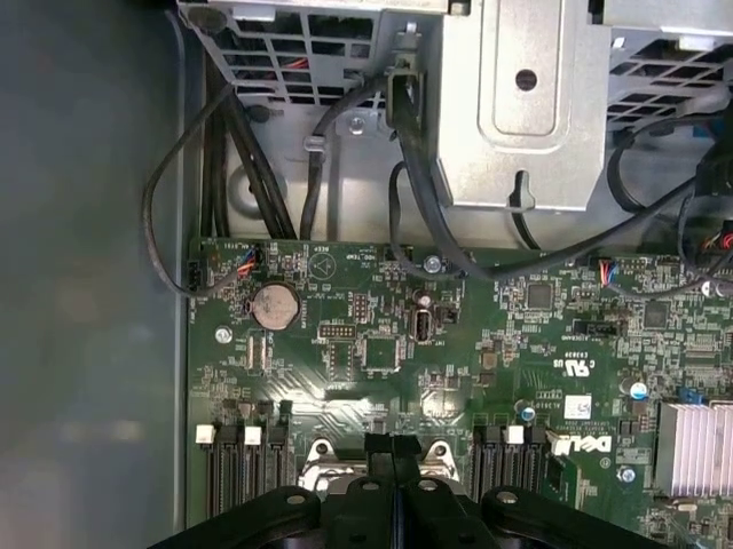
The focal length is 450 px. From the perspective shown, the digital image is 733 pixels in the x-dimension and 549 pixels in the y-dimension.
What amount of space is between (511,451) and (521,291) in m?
0.077

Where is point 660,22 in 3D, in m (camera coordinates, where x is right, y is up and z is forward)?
(0.086, 0.076, 0.131)

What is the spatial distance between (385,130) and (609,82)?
9.8 centimetres

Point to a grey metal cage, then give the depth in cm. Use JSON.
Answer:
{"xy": [515, 116], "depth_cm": 12.7}

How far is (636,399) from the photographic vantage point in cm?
22.0

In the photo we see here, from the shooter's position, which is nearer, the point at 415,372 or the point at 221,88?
the point at 221,88

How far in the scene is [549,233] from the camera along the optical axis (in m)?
0.227

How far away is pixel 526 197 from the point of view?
130 mm

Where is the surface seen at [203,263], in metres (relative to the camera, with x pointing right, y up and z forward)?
(-0.075, 0.008, 0.207)

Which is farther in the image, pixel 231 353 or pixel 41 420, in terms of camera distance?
pixel 231 353

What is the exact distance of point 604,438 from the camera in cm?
22.1

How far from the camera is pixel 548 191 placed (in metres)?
0.129

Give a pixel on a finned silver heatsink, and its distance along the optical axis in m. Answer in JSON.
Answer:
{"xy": [692, 448], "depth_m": 0.214}

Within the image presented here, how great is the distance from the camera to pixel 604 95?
0.128 metres

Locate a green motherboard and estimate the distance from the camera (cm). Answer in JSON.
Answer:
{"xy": [378, 343], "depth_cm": 21.3}

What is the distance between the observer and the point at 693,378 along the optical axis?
0.222 metres

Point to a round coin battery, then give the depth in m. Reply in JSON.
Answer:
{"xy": [274, 307], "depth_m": 0.204}

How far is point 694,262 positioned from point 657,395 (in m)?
0.067

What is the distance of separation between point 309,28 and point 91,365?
0.400ft

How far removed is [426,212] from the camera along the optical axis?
14.2cm

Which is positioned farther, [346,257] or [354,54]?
[346,257]
